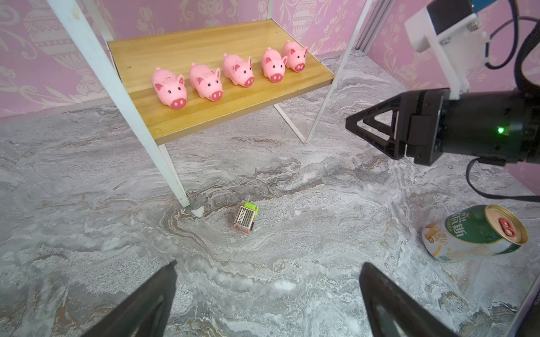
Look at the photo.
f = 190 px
In this image, the green-gold drink can sits on the gripper's right.
The brown-green truck lies at roughly 30 cm from the camera.
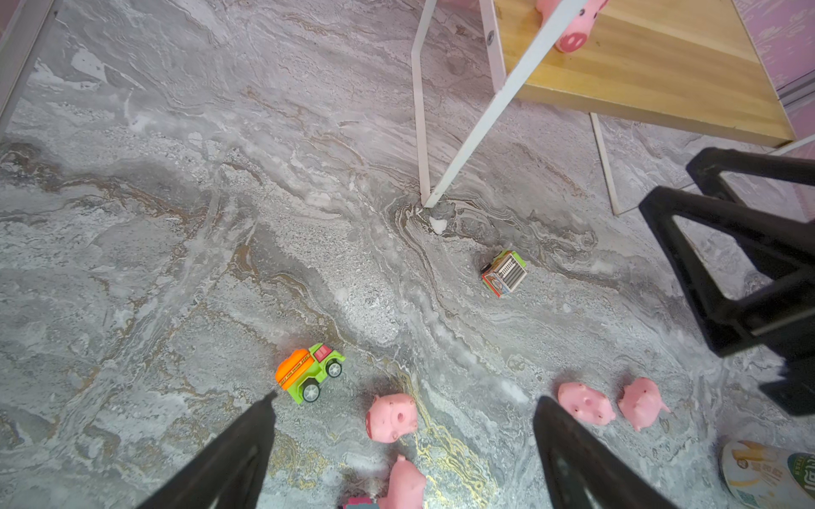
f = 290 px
In this image, the tiny brown-green toy truck at <504, 273> sits on the gripper's right.
The orange-green truck at <309, 372> lies at roughly 22 cm from the camera.
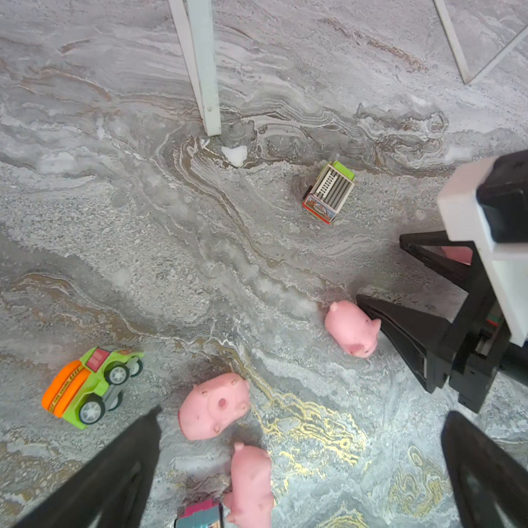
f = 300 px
In this image, the loose pig at <213, 406> sits on the gripper's left.
The leaning pig at <353, 327> lies at roughly 22 cm from the camera.
